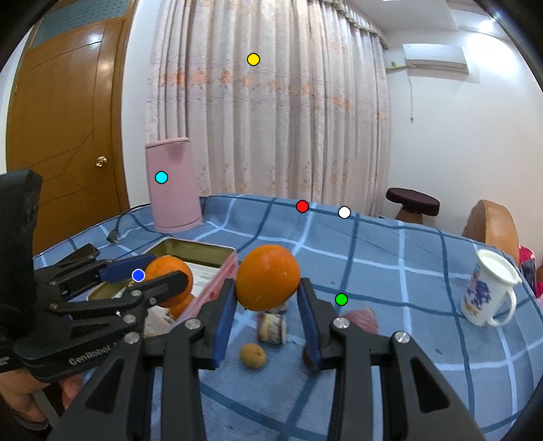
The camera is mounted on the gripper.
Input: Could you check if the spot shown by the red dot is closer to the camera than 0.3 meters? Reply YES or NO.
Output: NO
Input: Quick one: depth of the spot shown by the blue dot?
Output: ~0.161 meters
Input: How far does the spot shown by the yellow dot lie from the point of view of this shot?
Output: ~0.984 meters
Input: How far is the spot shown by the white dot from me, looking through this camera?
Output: ~0.436 meters
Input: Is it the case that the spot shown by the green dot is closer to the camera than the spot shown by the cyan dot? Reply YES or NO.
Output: YES
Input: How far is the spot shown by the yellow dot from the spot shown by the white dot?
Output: ~1.219 meters
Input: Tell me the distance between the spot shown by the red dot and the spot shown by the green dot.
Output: ~0.255 meters
